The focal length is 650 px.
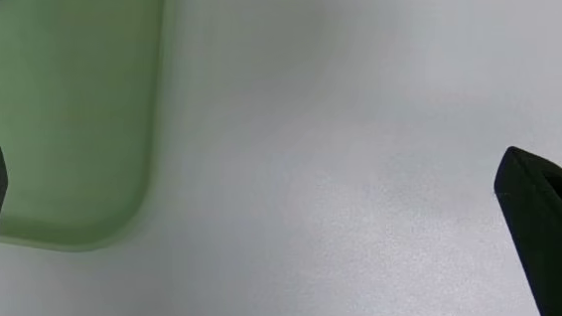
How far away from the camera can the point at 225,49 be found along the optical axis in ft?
0.767

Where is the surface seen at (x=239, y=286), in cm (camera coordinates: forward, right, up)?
(24.7, -1.6, -5.0)

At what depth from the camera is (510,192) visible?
121 mm

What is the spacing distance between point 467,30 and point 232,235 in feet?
0.358

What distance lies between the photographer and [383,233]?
0.799 feet

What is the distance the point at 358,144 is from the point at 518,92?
5.6 cm

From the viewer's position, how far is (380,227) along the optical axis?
0.243 m

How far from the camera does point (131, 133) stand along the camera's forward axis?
9.32 inches

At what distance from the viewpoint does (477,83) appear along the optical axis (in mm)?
235

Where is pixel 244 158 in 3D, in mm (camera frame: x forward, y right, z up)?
(240, -14, 0)

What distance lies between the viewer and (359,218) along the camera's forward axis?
0.797 ft

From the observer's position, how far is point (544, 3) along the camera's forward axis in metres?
0.231

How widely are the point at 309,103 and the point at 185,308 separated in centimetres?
9.3

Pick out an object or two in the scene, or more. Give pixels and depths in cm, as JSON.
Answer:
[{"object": "green tray", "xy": [87, 133], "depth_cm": 23.7}]

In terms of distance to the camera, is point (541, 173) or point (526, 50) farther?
point (526, 50)

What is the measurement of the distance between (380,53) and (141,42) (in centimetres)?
8.5

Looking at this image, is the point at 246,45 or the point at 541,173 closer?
the point at 541,173
